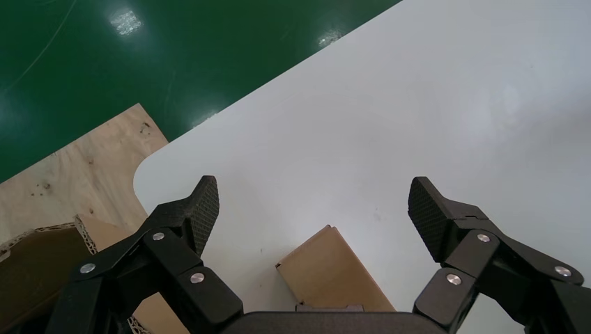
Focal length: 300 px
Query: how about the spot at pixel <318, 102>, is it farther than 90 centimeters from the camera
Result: no
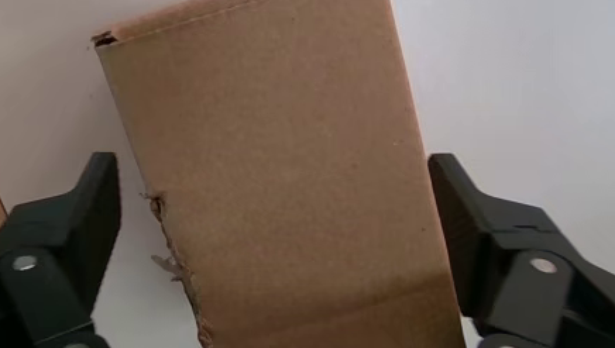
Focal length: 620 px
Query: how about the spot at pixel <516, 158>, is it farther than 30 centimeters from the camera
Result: yes
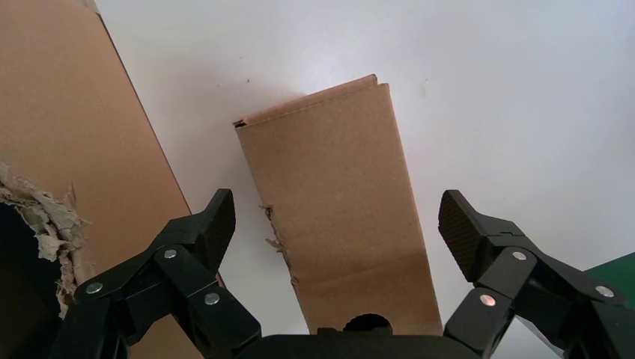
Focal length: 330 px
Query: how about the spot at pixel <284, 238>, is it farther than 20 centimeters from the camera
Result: no
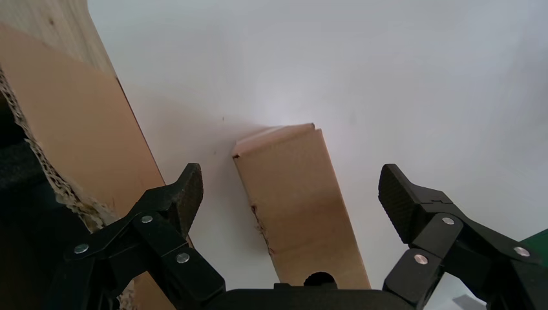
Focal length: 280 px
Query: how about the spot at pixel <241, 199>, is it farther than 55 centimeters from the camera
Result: no
